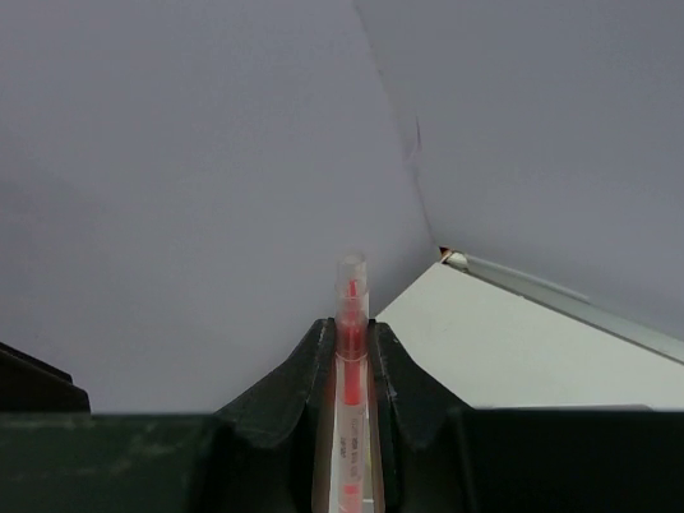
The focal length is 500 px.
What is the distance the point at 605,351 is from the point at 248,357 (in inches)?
14.26

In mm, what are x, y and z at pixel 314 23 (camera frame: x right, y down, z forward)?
(-26, -223, 482)

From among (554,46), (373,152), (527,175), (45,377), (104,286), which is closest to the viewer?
(45,377)

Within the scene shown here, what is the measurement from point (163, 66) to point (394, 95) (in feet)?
0.796

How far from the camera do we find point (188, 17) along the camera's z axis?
41.6cm

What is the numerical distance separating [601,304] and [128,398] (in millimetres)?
482

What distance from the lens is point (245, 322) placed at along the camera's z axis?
54.0cm

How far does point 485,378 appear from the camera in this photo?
0.485m

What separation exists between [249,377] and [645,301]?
411 millimetres

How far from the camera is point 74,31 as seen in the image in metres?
0.374

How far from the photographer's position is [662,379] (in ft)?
1.372

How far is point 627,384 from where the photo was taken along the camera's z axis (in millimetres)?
426

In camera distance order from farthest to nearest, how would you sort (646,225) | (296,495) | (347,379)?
(646,225)
(347,379)
(296,495)

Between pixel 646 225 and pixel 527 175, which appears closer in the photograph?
pixel 646 225

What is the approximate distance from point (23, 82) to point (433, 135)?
37.3cm

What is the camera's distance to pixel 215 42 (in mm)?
435

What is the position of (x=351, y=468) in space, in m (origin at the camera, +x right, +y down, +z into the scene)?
(0.003, 0.076, 0.178)

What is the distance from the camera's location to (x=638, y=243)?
0.422 meters

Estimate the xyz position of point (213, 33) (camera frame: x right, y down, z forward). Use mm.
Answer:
(-110, -190, 431)

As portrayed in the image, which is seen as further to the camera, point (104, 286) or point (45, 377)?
point (104, 286)

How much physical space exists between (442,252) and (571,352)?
0.797ft

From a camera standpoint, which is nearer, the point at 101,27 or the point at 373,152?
the point at 101,27

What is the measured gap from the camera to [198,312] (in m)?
0.504
